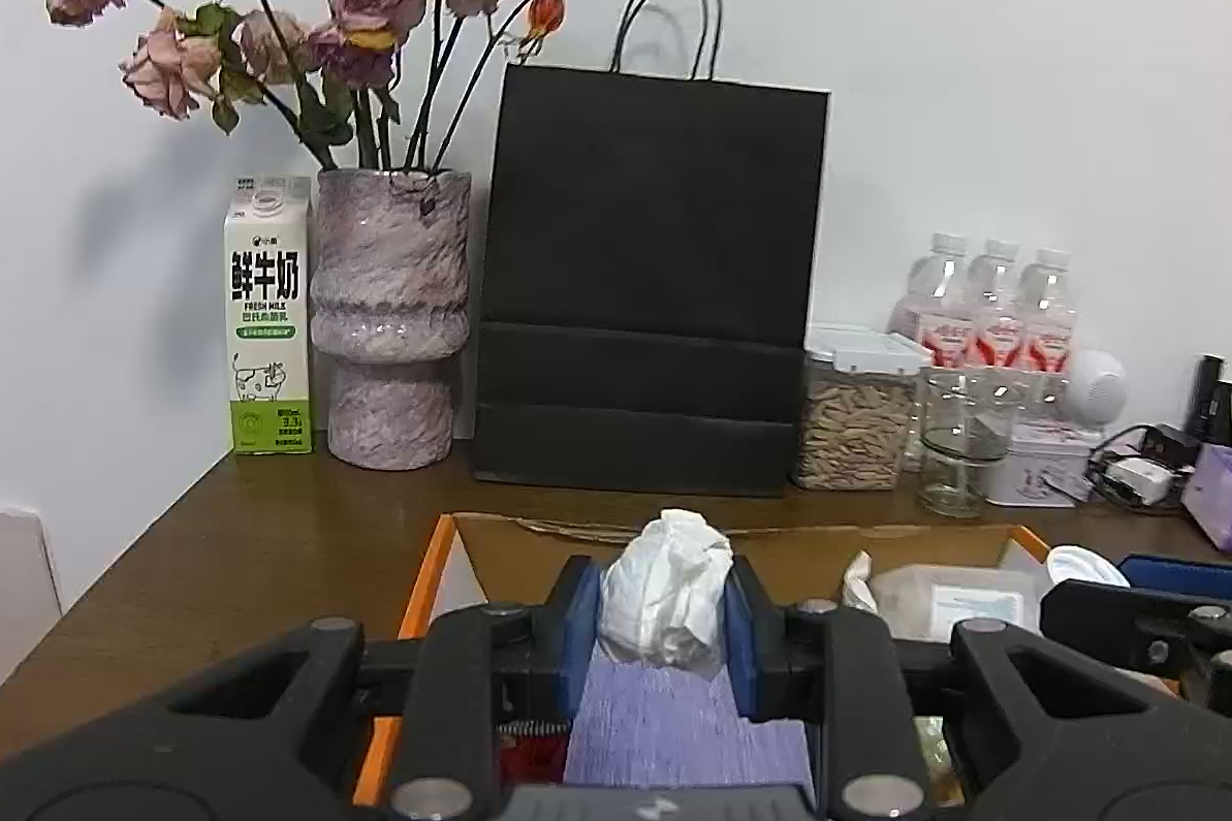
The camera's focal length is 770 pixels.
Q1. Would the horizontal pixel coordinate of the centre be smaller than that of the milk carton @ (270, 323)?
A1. no

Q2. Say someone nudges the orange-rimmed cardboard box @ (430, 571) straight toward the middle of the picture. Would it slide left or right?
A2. right

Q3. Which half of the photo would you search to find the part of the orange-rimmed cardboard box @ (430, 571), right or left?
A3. left

